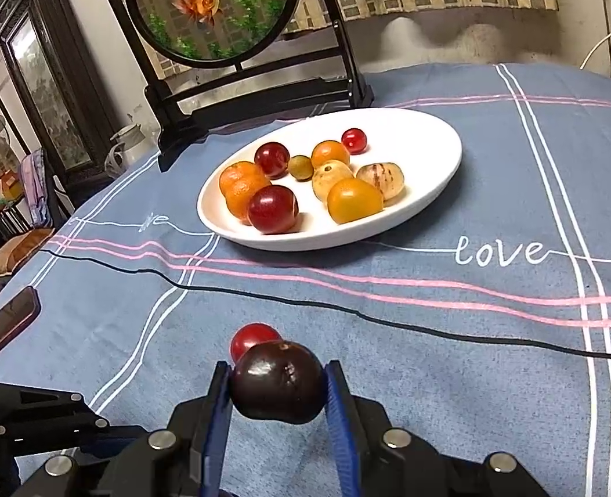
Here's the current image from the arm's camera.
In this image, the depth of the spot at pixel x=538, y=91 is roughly 14.6 inches.
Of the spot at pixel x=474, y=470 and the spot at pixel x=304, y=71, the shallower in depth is the spot at pixel x=474, y=470.
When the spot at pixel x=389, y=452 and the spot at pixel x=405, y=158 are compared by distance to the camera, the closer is the spot at pixel x=389, y=452.
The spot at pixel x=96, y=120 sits 54.9 inches from the camera.
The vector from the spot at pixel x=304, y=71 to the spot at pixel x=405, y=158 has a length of 37.9 inches.
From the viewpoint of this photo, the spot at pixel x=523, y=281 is 7.5 inches away.
